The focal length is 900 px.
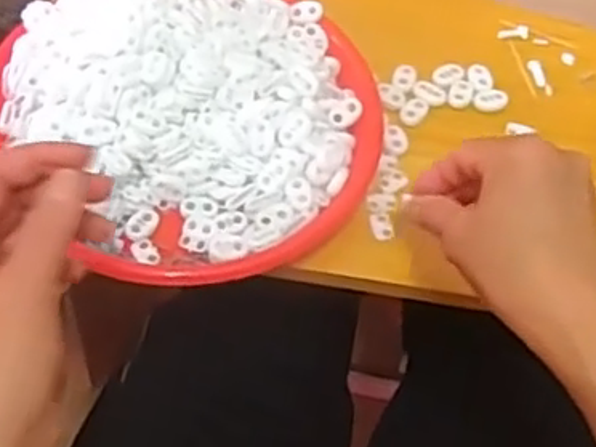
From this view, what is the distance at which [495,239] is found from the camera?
42.1 cm

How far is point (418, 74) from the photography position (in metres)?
0.603

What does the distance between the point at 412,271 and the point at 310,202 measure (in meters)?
0.071

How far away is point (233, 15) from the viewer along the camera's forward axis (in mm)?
563

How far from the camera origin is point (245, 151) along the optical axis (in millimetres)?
522

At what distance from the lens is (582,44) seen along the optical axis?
63.0cm

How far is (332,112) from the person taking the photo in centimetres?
54.8

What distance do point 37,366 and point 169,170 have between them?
209 mm

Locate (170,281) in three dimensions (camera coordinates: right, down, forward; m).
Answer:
(-0.070, 0.031, 0.481)

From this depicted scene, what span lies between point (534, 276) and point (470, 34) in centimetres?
26.3

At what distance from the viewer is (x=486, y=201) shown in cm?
43.1

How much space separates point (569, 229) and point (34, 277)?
23.4 centimetres

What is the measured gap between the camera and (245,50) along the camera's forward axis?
54.8cm

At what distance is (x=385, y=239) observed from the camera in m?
0.531

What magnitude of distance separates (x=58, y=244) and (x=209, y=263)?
155 millimetres

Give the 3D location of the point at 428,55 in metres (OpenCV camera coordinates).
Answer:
(0.085, -0.113, 0.613)

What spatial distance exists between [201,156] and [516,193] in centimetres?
18.5

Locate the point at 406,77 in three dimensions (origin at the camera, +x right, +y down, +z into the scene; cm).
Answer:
(6.8, -9.5, 59.3)

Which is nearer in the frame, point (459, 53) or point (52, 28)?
point (52, 28)
